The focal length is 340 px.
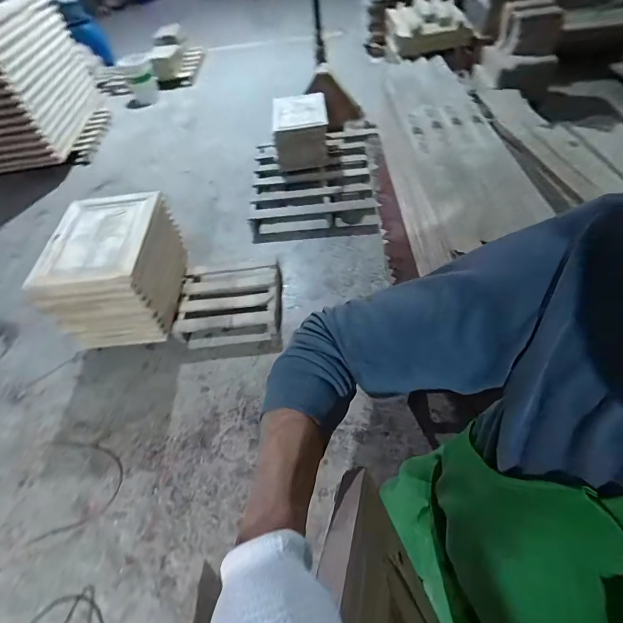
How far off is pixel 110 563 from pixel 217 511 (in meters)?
0.401

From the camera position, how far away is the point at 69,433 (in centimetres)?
156.1

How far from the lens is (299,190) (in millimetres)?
2329

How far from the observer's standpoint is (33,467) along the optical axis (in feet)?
4.823

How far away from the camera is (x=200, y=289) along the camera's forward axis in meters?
1.924

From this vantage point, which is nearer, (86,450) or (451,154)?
(451,154)

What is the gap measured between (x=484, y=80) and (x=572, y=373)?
256.7cm

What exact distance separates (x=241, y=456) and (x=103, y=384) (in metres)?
0.814

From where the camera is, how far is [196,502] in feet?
4.483

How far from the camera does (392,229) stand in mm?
1090

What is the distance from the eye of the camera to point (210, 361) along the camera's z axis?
1780mm

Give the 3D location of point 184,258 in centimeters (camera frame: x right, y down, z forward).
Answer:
(-71.7, -29.9, 193.6)

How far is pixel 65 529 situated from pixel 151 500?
1.064ft

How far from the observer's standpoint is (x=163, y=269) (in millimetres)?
1813

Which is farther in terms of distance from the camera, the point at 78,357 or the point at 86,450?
the point at 78,357

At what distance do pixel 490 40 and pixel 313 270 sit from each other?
72.14 inches

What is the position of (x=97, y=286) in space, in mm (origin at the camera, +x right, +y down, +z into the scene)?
(-852, -98, 1366)

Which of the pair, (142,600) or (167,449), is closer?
(142,600)

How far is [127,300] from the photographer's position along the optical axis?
1.457 m

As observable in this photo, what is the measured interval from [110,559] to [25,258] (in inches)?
72.69

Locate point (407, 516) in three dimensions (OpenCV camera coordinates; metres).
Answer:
(0.142, 0.301, 0.506)

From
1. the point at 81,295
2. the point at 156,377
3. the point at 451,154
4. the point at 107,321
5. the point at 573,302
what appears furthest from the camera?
the point at 156,377

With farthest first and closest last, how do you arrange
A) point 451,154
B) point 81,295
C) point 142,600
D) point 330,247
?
point 330,247 > point 81,295 > point 142,600 > point 451,154
